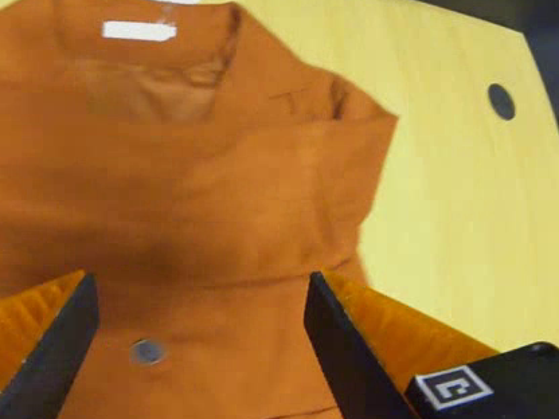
is the spot at [368, 116] more distant from the lens than the spot at [176, 341]
Yes
What's the distance between the spot at [218, 165] and the spot at [75, 86]? A rough figure will do.
12 cm
Estimate the true distance between the spot at [66, 54] and the spot at [321, 320]. A rough figure will do.
27 cm
How far off is the spot at [75, 86] from whoever took this picture? A rough figure will do.
27 cm
What's the length of the vector from the spot at [368, 116] to the spot at [40, 216]? A rough figure will do.
29 cm
What's the range from the camera to the spot at [66, 54]? A rough figure will do.
27 cm
Estimate the distance between the camera and the spot at [40, 216]. A rough figure will do.
24 cm
The spot at [218, 165] closer than 70 cm to the lens?
Yes
